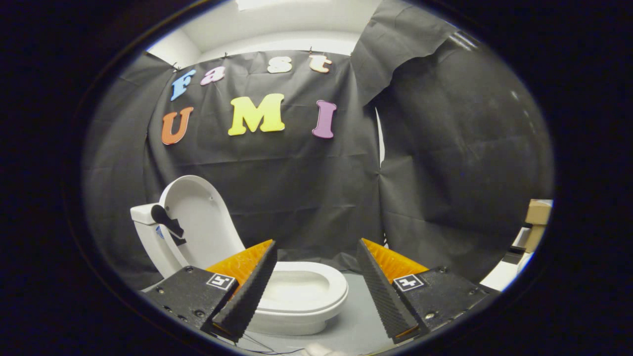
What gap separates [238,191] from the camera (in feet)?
3.194

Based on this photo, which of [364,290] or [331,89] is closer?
[364,290]

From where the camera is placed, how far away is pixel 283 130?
1011mm

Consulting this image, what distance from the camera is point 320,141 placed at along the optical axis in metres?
1.069

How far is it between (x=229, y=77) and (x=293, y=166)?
1.093 metres

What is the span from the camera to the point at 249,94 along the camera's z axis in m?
0.944

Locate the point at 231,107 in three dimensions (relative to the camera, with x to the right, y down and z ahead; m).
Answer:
(-0.663, -0.621, 0.924)

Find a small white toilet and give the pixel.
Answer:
(296,296)

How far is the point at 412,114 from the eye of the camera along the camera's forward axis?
0.588 metres

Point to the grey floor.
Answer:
(356,321)

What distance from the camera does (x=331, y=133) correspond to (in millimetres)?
1073

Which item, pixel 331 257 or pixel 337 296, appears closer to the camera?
pixel 337 296

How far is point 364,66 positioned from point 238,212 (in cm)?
148.6

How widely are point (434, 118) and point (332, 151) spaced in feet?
2.384

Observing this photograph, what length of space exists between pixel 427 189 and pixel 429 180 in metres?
0.049

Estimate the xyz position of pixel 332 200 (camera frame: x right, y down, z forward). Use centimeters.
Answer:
(8.1, 16.4, 110.0)

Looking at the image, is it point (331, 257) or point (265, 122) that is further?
point (331, 257)

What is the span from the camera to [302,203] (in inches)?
42.17

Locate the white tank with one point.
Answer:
[146, 215]

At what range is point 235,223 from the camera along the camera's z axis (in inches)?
38.56

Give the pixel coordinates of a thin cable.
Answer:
(271, 350)

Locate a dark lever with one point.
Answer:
[165,220]
